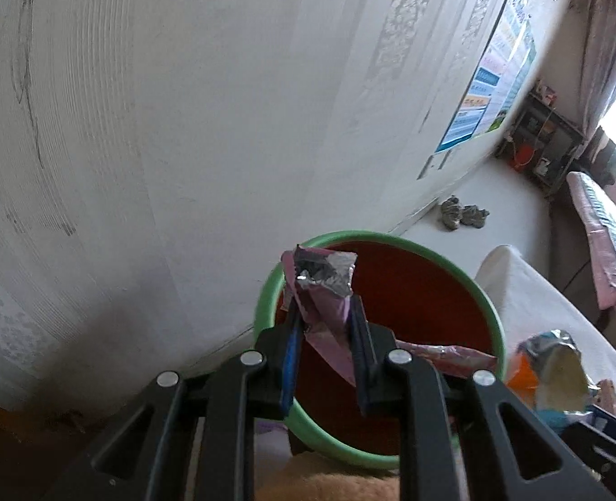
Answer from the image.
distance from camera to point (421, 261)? about 310 millimeters
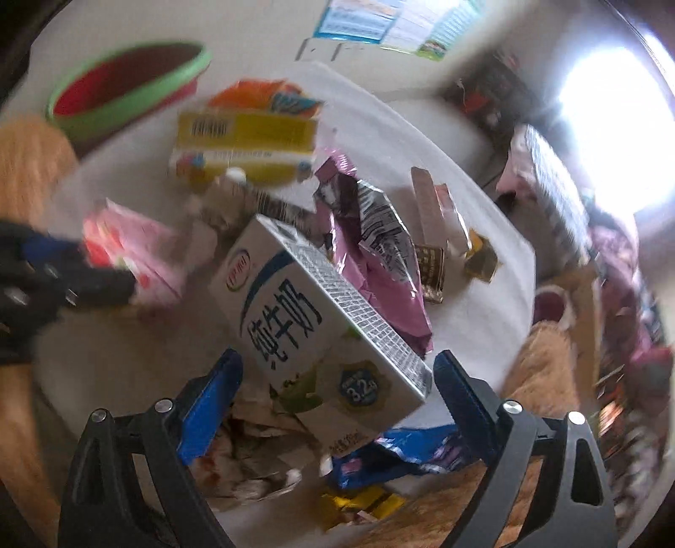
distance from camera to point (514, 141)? about 1013 millimeters
